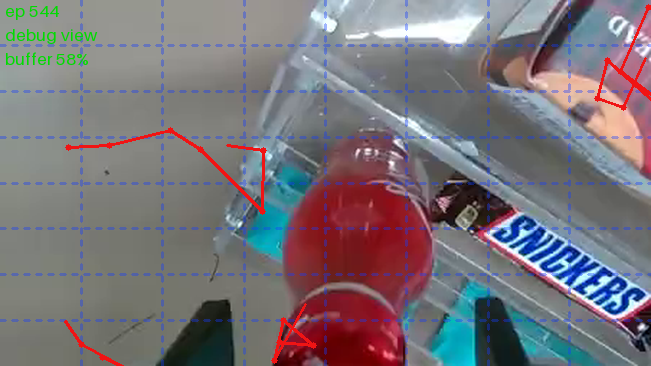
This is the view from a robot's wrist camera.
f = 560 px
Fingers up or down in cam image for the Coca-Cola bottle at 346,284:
Up
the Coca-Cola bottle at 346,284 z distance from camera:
12.8 centimetres
